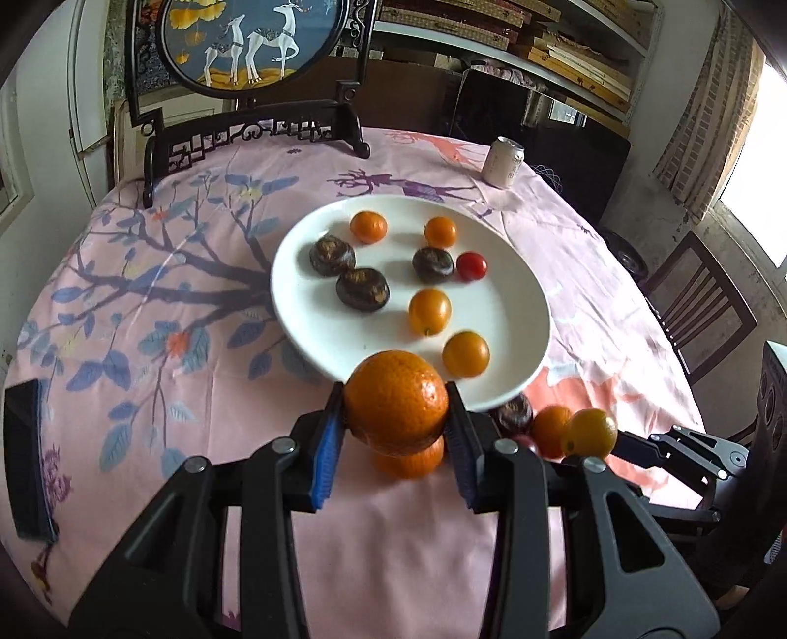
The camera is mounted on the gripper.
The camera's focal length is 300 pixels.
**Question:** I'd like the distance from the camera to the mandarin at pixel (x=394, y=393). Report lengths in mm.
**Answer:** 99 mm.

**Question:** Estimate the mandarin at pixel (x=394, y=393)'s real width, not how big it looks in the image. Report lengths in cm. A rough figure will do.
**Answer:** 4 cm.

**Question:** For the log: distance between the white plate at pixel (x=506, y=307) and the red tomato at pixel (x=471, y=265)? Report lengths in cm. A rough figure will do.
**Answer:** 6 cm.

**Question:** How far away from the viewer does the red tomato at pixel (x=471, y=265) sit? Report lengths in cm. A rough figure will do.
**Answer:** 29 cm.

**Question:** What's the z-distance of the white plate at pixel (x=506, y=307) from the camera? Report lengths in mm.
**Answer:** 290 mm.

